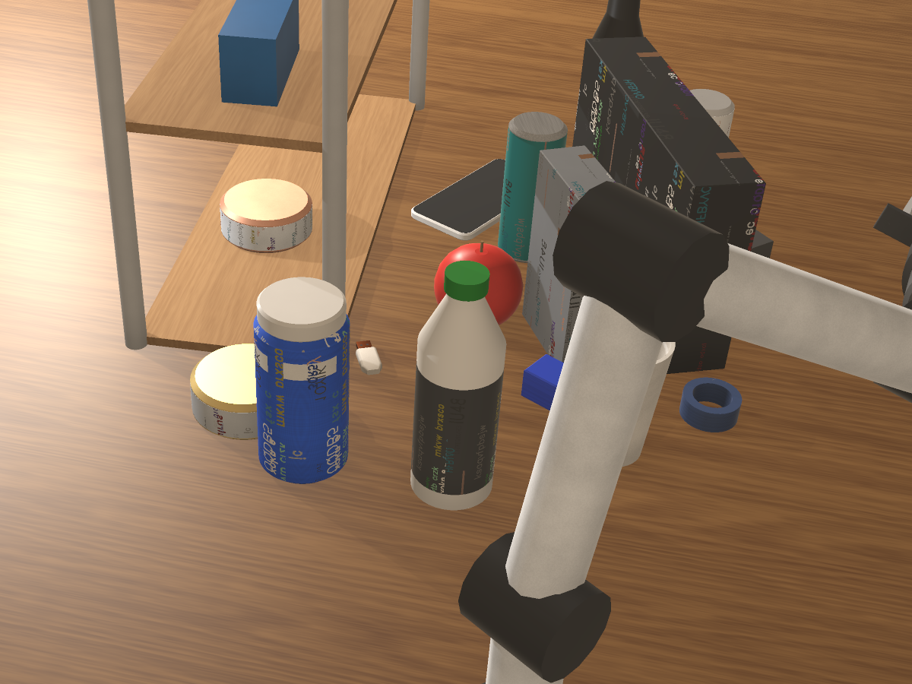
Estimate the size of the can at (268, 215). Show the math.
Physical size ~ 8.3 cm
Opposite edges: (220, 215), (311, 215)
Size in the image = 311 - 220 = 91 px
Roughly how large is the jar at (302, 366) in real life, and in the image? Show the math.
Physical size ~ 15.3 cm
Opposite edges: (302, 277), (302, 483)
Size in the image = 483 - 277 = 206 px
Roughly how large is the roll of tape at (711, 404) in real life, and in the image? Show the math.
Physical size ~ 4.6 cm
Opposite edges: (681, 399), (738, 410)
Size in the image = sqrt((738 - 681)**2 + (410 - 399)**2) = 58 px
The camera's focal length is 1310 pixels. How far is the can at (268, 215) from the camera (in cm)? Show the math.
Depth = focal length * physical size / size in the image = 1310 * 8.3 / 91 = 119.5 cm
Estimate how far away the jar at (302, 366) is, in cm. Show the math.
Depth = focal length * physical size / size in the image = 1310 * 15.3 / 206 = 97.3 cm
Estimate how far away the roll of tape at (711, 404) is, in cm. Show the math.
Depth = focal length * physical size / size in the image = 1310 * 4.6 / 58 = 103.9 cm
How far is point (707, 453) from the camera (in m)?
1.027
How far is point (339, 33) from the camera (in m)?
0.909
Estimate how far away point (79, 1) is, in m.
1.677
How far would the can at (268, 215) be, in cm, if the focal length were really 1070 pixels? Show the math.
Depth = focal length * physical size / size in the image = 1070 * 8.3 / 91 = 97.6 cm
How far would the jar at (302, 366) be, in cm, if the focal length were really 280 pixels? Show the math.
Depth = focal length * physical size / size in the image = 280 * 15.3 / 206 = 20.8 cm
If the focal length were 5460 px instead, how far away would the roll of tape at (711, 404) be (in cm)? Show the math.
Depth = focal length * physical size / size in the image = 5460 * 4.6 / 58 = 433.0 cm
